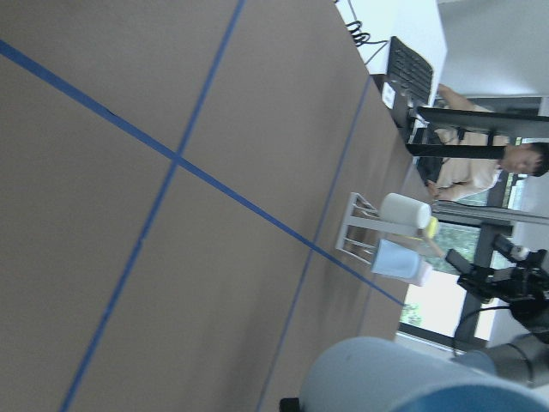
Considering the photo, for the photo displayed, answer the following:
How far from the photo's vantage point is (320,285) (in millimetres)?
836

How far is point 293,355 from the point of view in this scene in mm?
787

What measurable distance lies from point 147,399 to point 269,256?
274 millimetres

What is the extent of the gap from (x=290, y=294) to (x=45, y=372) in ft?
1.424

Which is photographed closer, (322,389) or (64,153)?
(322,389)

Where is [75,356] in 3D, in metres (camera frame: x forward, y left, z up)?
(0.399, 0.200, -0.149)

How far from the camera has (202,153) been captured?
0.501 m

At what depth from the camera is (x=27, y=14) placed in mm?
322

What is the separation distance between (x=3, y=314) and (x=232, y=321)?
325mm

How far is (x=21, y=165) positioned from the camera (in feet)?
1.097

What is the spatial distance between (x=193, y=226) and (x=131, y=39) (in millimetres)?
224

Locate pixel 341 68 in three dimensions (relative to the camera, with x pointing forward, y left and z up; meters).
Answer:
(0.765, -0.128, 0.268)

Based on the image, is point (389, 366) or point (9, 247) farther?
point (9, 247)

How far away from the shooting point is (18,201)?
336 millimetres

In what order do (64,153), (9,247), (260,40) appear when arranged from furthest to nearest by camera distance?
1. (260,40)
2. (64,153)
3. (9,247)

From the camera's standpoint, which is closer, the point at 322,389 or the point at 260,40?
the point at 322,389

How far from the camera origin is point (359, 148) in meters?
0.892

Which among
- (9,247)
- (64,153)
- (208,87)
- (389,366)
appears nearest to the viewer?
(389,366)

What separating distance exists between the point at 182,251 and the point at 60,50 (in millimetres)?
254

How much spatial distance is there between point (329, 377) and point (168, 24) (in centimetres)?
39.2

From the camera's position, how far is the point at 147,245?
0.453 metres

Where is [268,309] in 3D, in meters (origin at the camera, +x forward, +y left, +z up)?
(0.681, 0.012, -0.173)

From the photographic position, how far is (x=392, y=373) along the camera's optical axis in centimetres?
19.1
